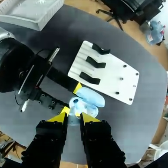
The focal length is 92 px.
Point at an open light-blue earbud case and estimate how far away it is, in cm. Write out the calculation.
Location: (90, 98)
Endpoints: (70, 100), (104, 103)
Size in the image = √((104 - 70)² + (103 - 100)²) = 34 px
Physical size ≈ 5.3 cm
Depth = focal length · physical size / size in the image = 92 · 5.3 / 34 = 14.3 cm
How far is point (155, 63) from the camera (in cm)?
41.2
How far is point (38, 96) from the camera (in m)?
0.141
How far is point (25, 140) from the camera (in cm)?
26.2
